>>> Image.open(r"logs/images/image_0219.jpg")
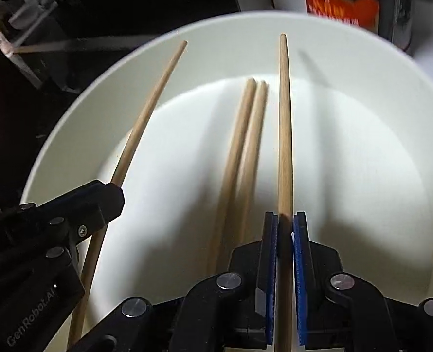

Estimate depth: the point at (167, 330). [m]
0.072 meters.
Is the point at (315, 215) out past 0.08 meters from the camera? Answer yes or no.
yes
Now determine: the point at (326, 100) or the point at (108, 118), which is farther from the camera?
The point at (108, 118) is more distant.
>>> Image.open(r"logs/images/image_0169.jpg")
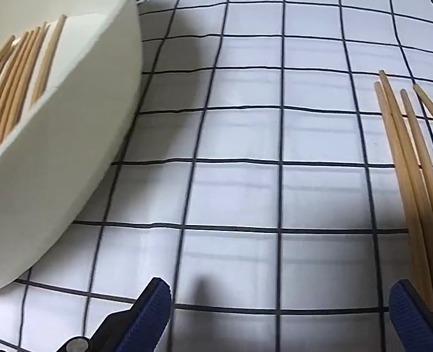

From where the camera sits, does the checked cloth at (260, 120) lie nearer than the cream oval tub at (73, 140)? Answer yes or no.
no
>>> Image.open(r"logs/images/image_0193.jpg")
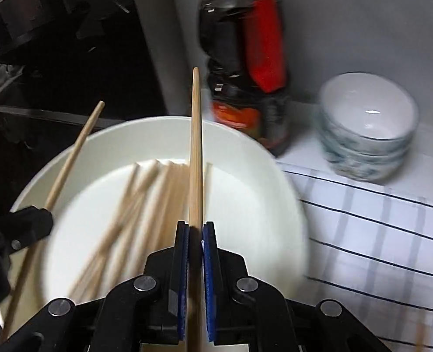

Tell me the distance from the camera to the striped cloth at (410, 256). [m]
0.227 meters or so.
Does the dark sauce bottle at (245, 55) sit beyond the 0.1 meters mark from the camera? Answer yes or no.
yes
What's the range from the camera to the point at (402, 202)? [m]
0.254 meters or so.
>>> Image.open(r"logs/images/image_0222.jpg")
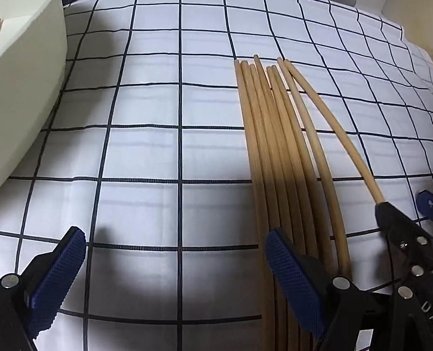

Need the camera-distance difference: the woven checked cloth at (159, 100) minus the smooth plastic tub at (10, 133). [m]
The woven checked cloth at (159, 100) is 0.068 meters farther back.
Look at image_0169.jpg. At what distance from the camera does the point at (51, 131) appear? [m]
Roughly 0.115 meters from the viewpoint.
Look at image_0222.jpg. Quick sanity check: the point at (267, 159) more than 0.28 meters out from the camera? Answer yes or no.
no
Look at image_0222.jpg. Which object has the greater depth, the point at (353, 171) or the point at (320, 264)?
The point at (353, 171), I'd say.
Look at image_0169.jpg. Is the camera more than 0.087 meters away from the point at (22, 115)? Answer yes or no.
yes
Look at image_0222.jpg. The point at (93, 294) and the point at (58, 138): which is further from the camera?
The more distant is the point at (58, 138).
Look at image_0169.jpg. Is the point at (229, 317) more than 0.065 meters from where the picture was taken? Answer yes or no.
yes
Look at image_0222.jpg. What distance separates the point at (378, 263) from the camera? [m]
Approximately 0.139 meters.
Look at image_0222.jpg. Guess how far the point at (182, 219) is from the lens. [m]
The depth is 0.137 meters.
